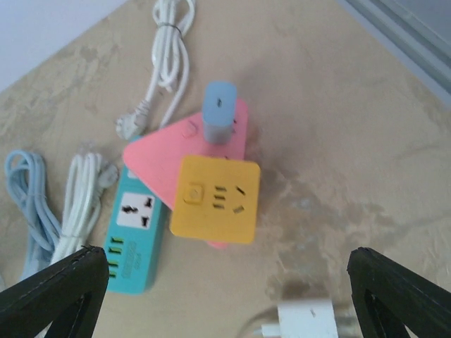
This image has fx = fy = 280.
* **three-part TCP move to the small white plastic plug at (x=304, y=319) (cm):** right 5.9, down 12.3 and forward 6.6
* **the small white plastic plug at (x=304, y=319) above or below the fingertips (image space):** below
